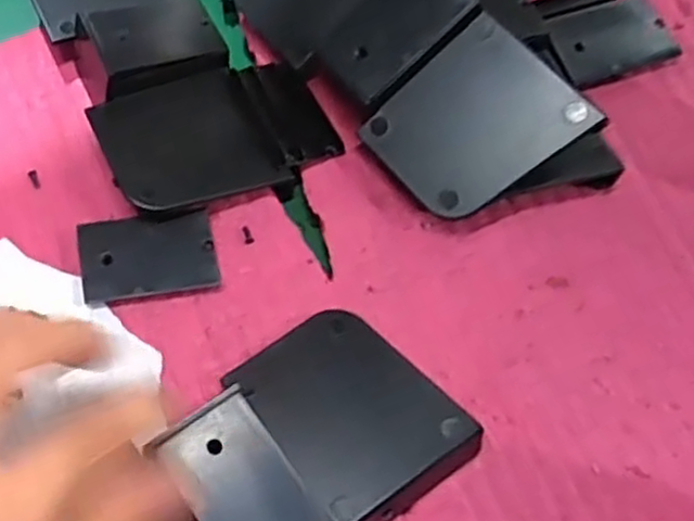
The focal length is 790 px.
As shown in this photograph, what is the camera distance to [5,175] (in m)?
0.33

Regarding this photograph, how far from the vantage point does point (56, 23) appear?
13.25 inches

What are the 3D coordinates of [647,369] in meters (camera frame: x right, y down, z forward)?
(0.110, 0.041, 0.331)

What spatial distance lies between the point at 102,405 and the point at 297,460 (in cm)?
8.5

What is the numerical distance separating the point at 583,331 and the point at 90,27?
0.24m

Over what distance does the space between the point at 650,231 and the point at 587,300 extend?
0.04 m

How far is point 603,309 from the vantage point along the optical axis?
342mm

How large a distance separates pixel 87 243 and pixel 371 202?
0.12 metres

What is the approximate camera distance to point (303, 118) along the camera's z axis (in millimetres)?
353

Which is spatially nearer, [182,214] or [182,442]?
[182,442]

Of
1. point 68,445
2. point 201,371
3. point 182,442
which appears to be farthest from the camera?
point 201,371

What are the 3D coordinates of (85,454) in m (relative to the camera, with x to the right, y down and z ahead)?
(-0.073, 0.054, 0.210)

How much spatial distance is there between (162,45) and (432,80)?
0.379 ft

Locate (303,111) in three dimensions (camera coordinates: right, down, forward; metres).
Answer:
(-0.021, -0.067, 0.354)

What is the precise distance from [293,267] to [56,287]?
3.86 inches

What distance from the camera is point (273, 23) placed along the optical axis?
0.36 metres

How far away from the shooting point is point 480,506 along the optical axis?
30.1 cm

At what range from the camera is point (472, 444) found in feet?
0.98

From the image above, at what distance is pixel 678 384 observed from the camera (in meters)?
0.33

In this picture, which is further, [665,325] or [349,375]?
[665,325]

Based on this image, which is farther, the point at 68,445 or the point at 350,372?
the point at 350,372

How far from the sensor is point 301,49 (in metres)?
0.36

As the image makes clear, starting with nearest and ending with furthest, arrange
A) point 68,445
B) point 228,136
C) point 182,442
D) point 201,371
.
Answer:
point 68,445, point 182,442, point 201,371, point 228,136
